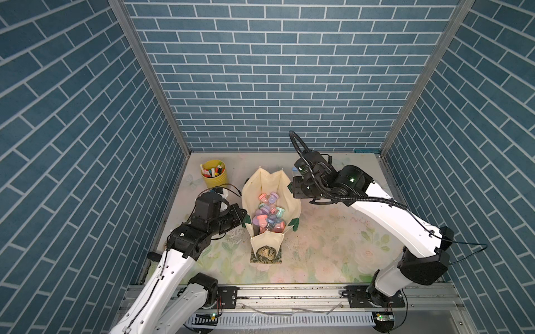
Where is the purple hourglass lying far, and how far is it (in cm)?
(272, 196), 95.2 cm
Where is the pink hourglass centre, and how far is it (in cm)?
(262, 196), 97.2 cm
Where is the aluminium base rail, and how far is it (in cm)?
(247, 310), 73.5 cm
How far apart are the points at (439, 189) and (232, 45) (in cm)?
102.8
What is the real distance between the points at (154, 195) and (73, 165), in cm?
39.8
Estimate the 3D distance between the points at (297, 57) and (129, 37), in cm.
64.7
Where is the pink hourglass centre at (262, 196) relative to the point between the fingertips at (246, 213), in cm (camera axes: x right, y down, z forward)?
4.1, -2.9, 23.0
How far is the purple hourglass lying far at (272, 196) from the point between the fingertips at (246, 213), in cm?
23.0
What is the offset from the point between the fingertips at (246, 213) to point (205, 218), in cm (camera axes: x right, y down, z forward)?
-7.4, -3.0, -20.8
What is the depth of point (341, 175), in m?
0.47
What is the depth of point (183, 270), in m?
0.47
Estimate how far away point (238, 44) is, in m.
0.81
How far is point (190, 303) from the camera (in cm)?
56.9
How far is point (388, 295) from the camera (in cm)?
62.6
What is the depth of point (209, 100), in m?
1.01
